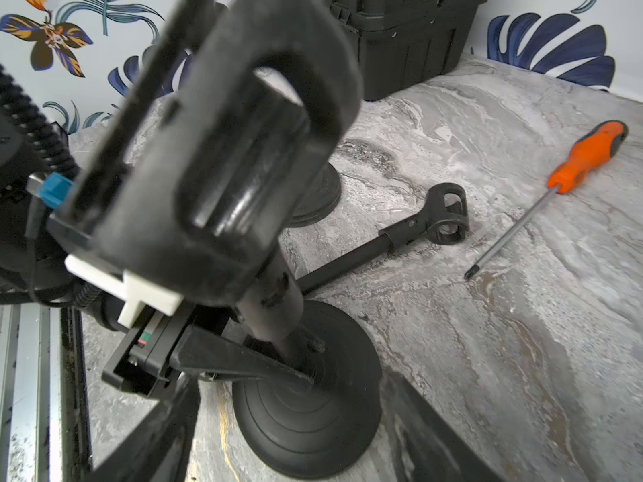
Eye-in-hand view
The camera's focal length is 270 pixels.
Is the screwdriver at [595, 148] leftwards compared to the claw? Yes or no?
No

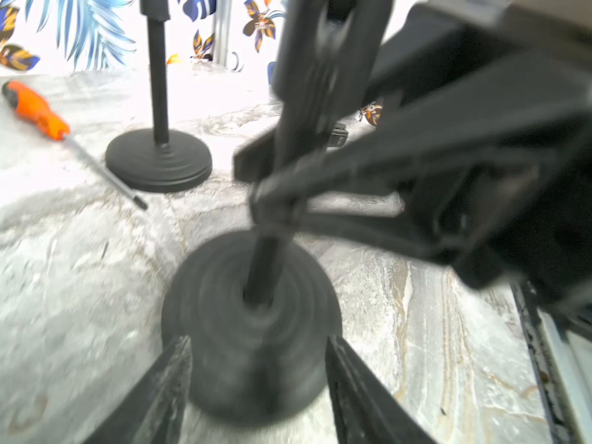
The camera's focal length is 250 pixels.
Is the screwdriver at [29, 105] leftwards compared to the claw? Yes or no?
Yes

